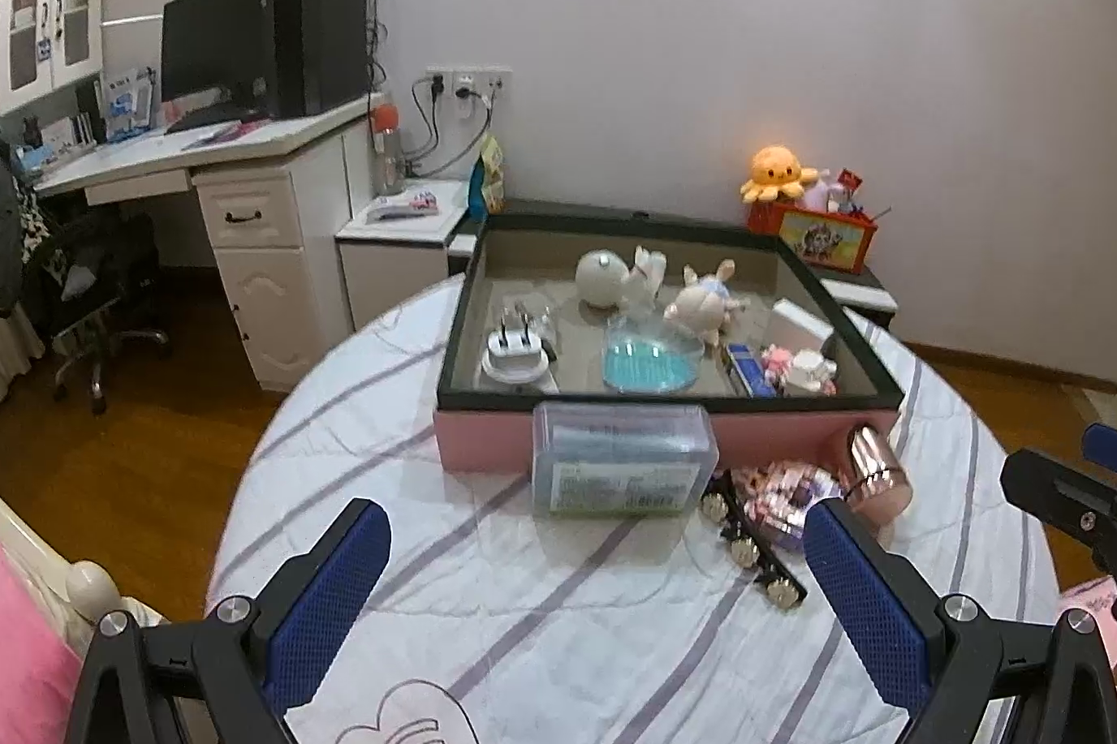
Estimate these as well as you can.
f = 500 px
> Is the black hair clip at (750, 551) lost if only the right half of the frame is kept? Return JSON.
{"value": "no"}
> If this photo were mirrored left to right, would the black hair clip end up on the right half? Return JSON.
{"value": "no"}
